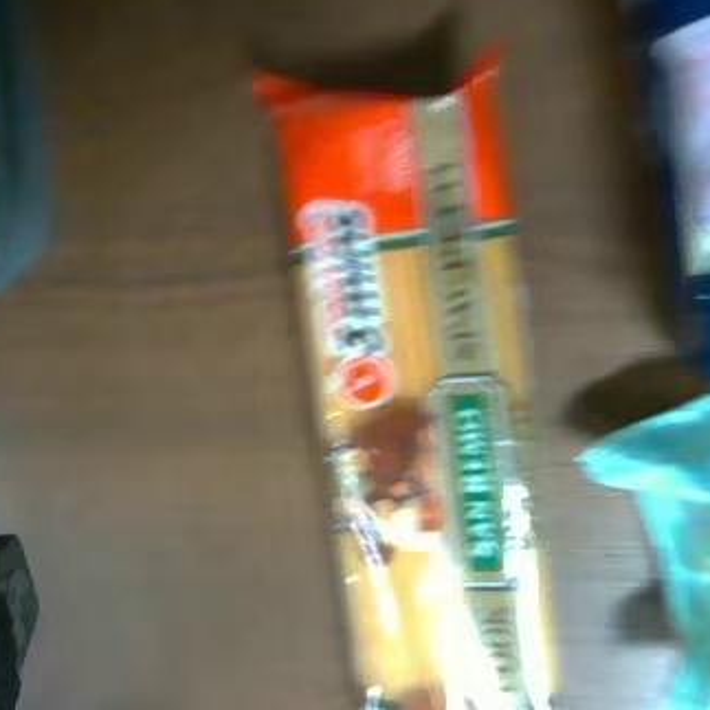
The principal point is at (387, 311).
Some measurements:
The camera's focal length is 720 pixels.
Express the location of the cream snack pack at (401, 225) relative to the camera as a 3D vector in m, with the axes being x forward, y left, z up.
Answer:
[0.250, -0.005, 0.031]
